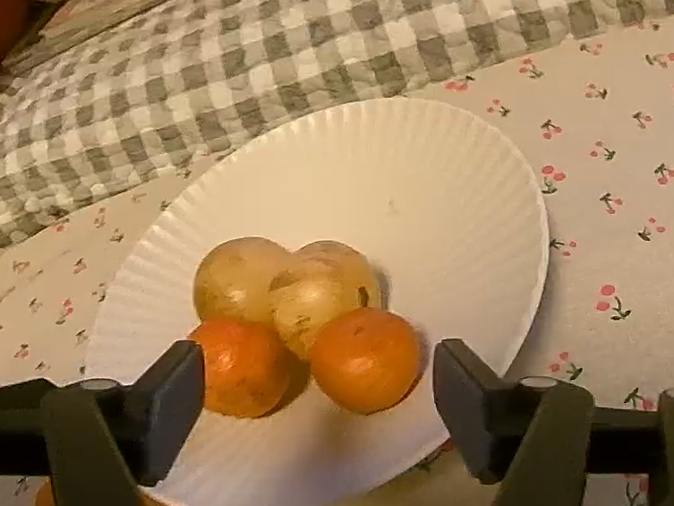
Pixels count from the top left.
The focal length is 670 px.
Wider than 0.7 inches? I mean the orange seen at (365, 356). yes
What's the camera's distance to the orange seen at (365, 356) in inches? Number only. 8.4
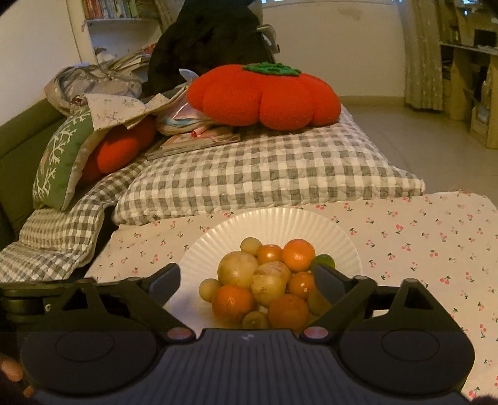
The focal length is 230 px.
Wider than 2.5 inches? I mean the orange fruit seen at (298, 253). no
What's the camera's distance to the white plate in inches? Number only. 11.9
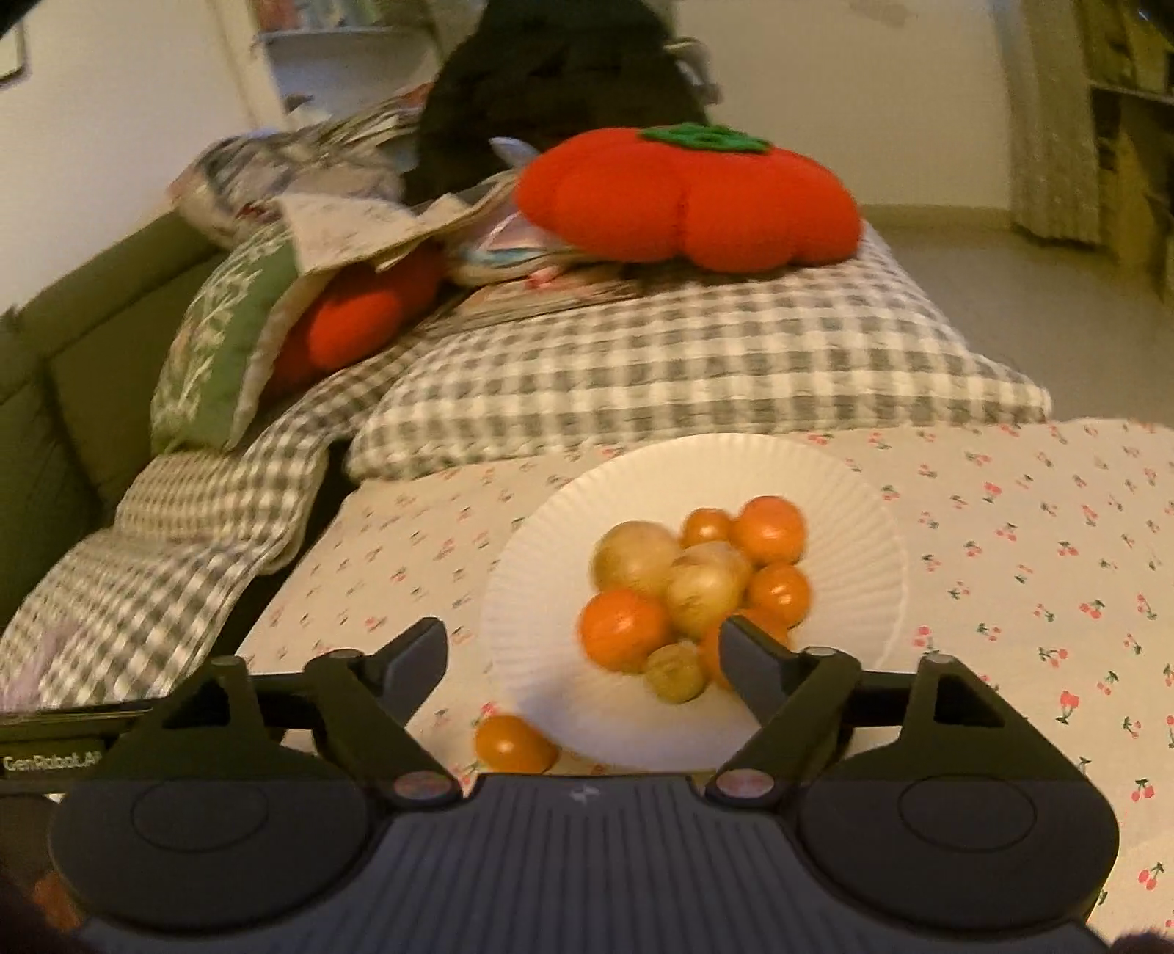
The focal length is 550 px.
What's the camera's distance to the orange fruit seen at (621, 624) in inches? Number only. 9.1
